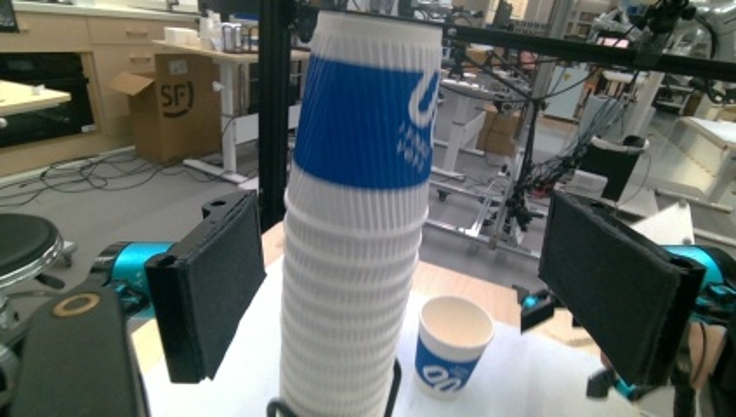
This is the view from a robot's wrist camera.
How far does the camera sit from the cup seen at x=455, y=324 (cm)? 39.8 cm.
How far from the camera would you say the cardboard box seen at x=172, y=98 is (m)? 2.172 m.
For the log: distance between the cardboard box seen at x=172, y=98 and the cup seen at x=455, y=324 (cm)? 228.2 cm.
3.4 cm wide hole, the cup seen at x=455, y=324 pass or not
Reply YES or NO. NO.
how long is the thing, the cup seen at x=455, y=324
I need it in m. 0.106 m.
